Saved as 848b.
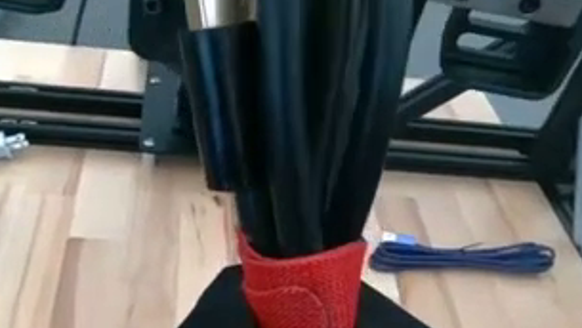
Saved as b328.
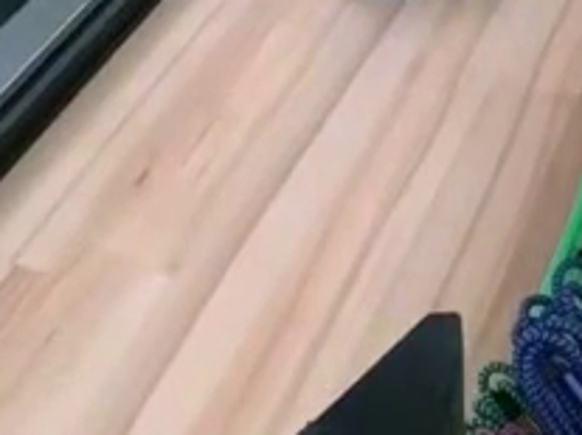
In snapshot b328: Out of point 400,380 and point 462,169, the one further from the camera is point 462,169.
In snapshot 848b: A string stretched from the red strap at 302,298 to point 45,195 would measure 49 centimetres.
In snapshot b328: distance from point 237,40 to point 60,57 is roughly 9 centimetres
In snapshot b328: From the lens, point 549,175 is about 43 centimetres away.
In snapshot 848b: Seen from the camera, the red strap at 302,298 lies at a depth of 8 centimetres.
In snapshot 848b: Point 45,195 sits 52 centimetres from the camera.
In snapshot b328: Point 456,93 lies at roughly 47 centimetres from the camera.
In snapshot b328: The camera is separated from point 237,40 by 51 centimetres.
